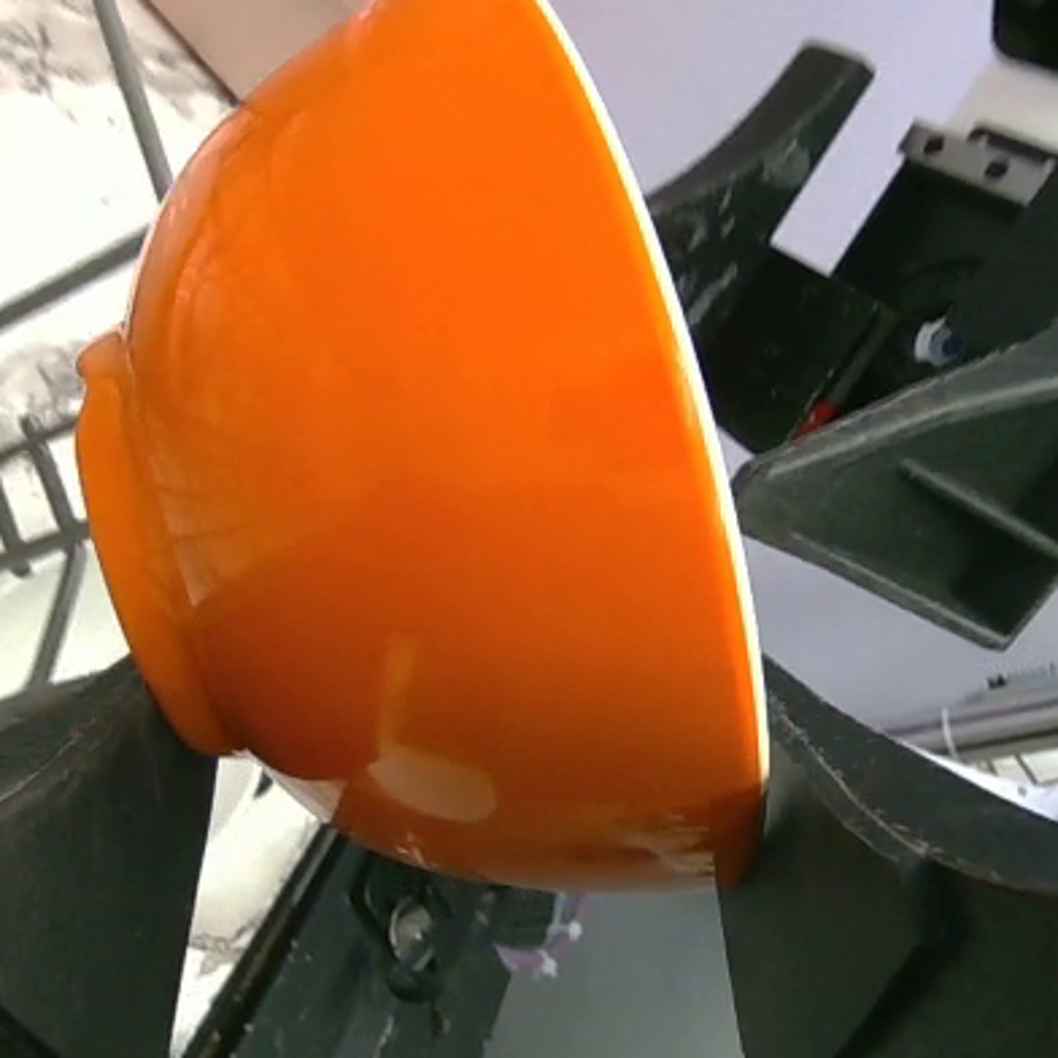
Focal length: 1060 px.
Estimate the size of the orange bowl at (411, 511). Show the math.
Actual span ~ 8.7 cm
Edge pixels: (284, 69), (519, 883)
Span in pixels = sqrt((519 - 284)**2 + (883 - 69)**2) = 847 px
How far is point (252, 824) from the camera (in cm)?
40.8
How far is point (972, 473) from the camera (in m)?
0.204
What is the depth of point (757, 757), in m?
0.095
